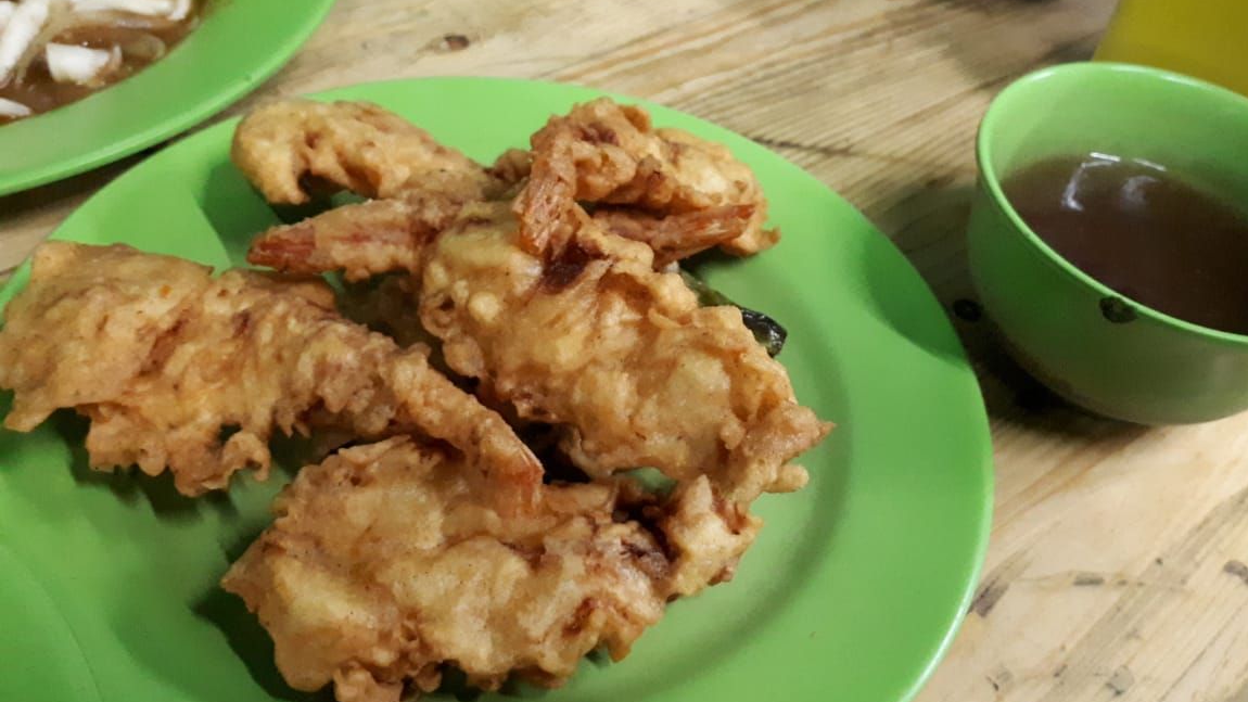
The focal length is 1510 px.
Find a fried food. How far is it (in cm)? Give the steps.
Position in the image: (580, 343)
Endpoints: (271, 230), (809, 447)
Span in the image = sqrt((809 - 271)^2 + (447 - 230)^2) = 580 px
True span: about 11.8 cm
Depth = focal length * true span / span in the image = 1510 * 11.8 / 580 = 30.7 cm
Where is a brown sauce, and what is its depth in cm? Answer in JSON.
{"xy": [1161, 243], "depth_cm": 36.2}
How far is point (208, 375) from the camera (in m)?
0.309
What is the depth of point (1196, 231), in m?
0.367
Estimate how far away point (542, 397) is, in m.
0.309
